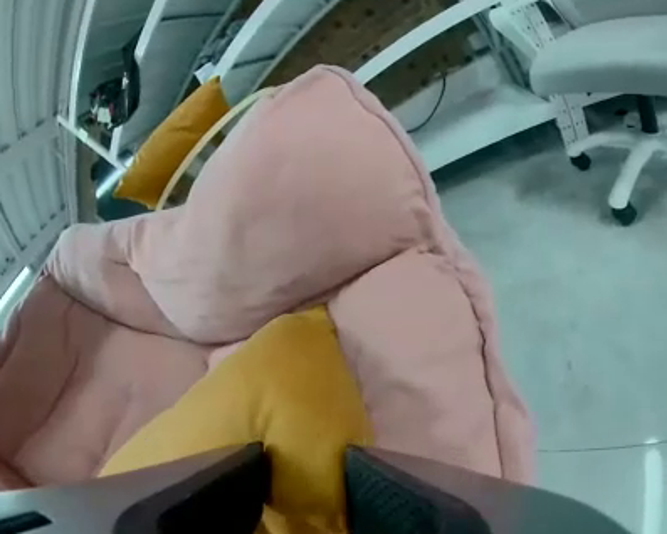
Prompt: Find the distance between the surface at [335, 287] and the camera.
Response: Looks like 0.213 m.

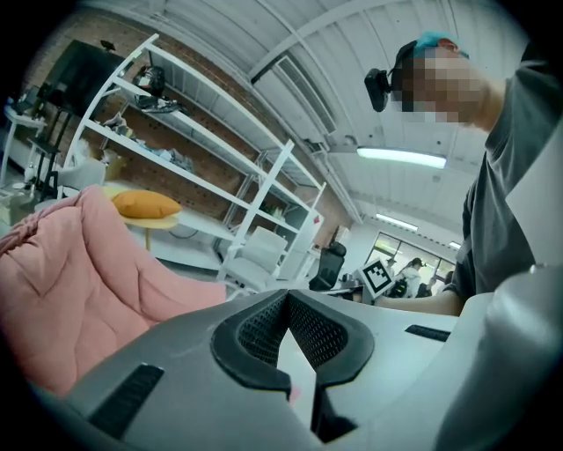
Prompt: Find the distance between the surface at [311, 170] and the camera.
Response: Looks like 2.915 m.

